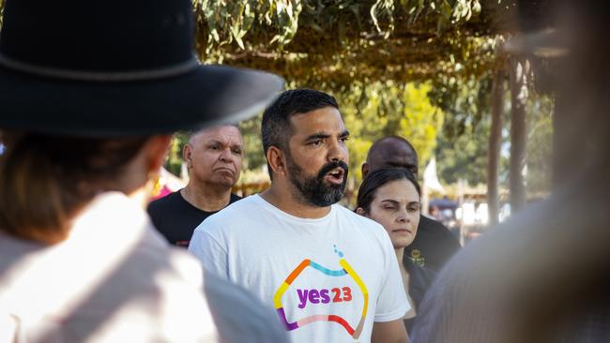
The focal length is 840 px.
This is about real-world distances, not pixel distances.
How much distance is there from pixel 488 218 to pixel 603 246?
0.27 metres

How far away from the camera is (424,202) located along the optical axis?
23656mm

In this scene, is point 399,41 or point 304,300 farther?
point 399,41

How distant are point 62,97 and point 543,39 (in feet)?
2.38

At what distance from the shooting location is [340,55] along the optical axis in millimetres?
8977

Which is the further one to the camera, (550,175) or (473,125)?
(473,125)

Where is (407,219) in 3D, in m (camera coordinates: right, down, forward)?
(0.59, 0.28, 4.85)

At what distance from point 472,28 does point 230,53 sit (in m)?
2.60

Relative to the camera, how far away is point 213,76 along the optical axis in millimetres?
1498

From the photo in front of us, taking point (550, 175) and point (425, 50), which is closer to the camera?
point (550, 175)

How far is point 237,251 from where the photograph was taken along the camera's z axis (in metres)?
3.27

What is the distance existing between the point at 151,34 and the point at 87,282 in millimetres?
416

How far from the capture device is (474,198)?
28875 mm

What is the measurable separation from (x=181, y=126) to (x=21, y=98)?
25 centimetres

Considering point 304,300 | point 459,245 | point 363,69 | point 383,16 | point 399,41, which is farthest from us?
point 363,69

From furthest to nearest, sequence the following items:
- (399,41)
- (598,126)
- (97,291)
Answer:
(399,41) > (97,291) > (598,126)

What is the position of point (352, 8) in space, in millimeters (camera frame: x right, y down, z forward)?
(395, -1358, 6992)

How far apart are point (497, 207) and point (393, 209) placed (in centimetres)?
377

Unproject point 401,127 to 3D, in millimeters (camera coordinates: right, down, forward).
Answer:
(2884, -1308, 25141)

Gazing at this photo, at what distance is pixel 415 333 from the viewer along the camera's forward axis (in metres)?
1.27

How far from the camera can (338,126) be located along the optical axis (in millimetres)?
3734

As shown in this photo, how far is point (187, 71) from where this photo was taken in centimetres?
145

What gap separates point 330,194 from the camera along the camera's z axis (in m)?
3.61
